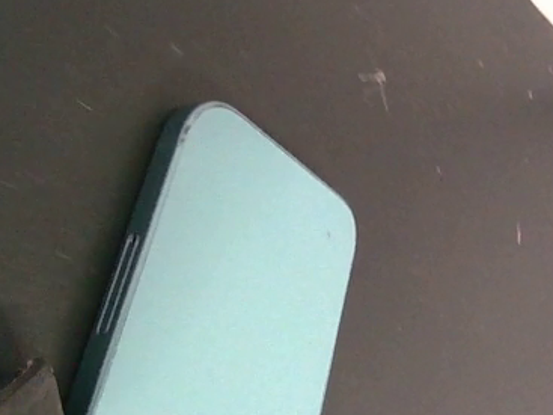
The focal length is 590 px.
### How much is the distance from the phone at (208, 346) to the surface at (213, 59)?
They're about 6.1cm apart.

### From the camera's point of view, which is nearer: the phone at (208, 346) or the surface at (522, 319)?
Going with the phone at (208, 346).

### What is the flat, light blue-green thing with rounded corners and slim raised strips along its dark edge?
It looks like a phone.

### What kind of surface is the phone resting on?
The phone is on a dark, scratched surface.

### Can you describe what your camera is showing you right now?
I see a pale teal, rounded-corner device that looks like a phone, lying on a dark, scuffed surface. Part of a dark, worn-looking object pokes in at the lower left, and there is a small bright patch in the top right corner.

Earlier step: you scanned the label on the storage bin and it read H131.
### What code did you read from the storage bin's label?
H131

